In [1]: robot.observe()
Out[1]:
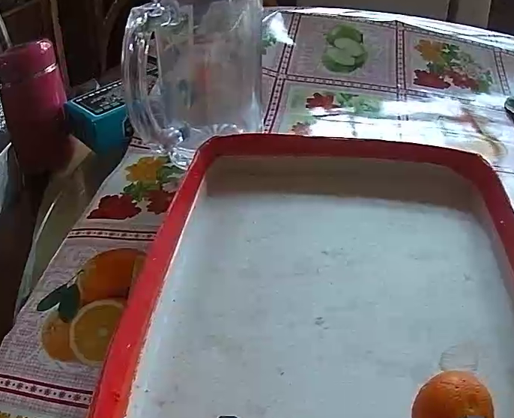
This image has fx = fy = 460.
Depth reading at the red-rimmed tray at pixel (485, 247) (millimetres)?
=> 270
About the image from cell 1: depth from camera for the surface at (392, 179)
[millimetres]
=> 324
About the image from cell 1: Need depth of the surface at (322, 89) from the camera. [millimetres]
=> 459
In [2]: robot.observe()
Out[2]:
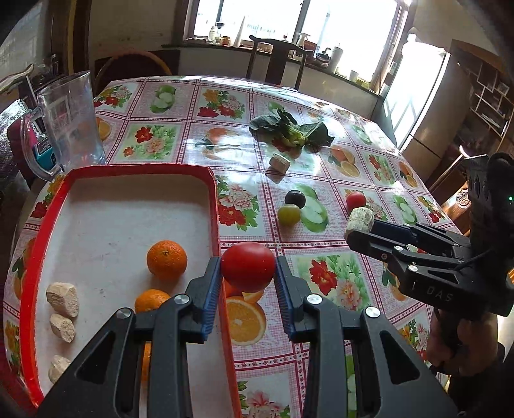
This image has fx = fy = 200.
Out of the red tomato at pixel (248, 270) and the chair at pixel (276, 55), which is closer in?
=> red tomato
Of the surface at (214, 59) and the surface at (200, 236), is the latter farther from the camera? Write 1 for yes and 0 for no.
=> 0
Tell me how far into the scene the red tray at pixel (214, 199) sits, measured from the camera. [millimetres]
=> 206
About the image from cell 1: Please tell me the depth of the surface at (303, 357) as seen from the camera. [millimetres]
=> 212
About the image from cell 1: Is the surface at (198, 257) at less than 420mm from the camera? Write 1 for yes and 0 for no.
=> 1
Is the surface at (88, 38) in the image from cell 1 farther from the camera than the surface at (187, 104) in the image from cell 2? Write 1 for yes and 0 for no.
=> 1
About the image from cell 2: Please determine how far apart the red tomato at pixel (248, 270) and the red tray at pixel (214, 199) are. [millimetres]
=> 116
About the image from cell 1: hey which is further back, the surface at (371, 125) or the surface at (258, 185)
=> surface at (371, 125)
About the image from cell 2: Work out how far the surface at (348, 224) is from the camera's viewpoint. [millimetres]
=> 163
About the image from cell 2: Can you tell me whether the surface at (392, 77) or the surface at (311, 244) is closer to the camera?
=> surface at (311, 244)
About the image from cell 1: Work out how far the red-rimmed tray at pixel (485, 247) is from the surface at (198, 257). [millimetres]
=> 180
